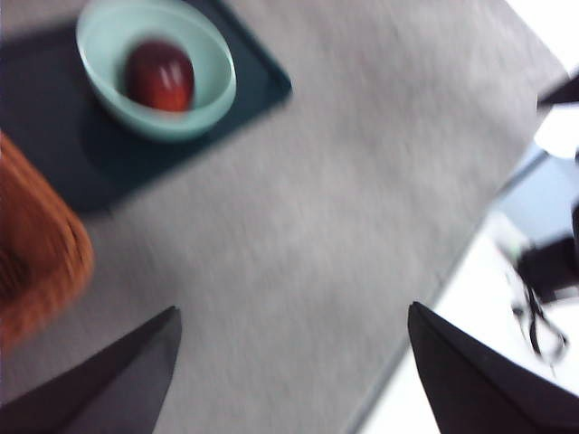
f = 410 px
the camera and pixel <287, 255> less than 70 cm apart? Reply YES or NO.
YES
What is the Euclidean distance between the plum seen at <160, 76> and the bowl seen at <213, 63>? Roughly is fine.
roughly 7 cm
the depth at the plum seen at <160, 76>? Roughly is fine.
roughly 34 cm
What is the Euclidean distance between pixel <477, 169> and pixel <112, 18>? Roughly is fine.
roughly 46 cm
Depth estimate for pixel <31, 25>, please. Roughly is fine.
roughly 36 cm
